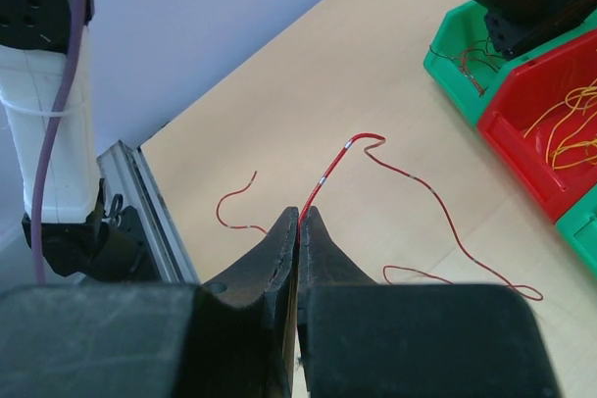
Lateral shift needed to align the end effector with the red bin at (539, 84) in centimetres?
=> right by 20.4 cm
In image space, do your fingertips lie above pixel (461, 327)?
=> yes
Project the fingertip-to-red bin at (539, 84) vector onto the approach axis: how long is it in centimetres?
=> about 19.0 cm
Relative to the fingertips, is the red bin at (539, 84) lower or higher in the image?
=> higher
